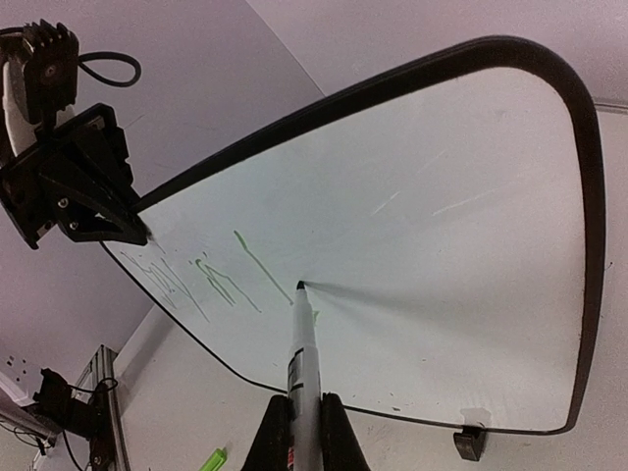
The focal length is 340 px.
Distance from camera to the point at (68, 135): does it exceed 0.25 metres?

no

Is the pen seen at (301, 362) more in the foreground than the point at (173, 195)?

yes

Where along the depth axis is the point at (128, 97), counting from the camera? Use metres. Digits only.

0.534

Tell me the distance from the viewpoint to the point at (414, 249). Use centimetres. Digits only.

10.1

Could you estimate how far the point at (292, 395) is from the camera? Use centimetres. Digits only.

9.2

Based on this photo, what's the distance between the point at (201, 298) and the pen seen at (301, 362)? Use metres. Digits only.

0.131

